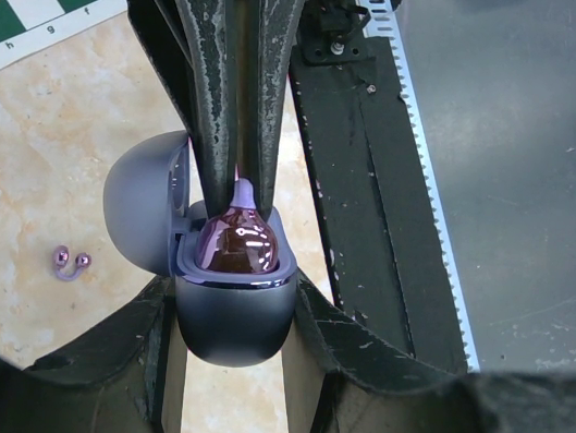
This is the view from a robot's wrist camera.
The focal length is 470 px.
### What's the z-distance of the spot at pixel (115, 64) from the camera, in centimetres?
Approx. 40.3 centimetres

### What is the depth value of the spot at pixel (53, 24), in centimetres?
Approx. 38.8 centimetres

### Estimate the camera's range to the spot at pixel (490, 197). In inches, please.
Approx. 20.2 inches

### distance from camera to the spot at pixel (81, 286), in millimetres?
Approx. 359 millimetres

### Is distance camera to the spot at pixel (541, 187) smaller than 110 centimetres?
Yes

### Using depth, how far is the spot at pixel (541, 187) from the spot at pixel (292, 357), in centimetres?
Approx. 50.2 centimetres

